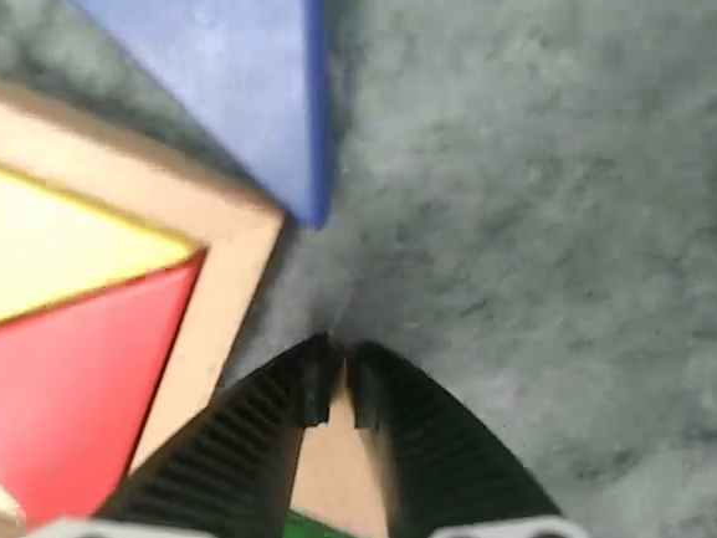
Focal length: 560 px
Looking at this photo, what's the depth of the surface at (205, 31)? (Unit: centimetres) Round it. 8
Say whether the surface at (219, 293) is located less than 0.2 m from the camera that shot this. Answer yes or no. yes
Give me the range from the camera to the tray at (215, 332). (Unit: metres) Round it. 0.11
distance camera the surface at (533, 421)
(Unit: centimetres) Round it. 12
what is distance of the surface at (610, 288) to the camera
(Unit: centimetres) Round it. 11
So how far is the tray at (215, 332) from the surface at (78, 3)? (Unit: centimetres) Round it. 6
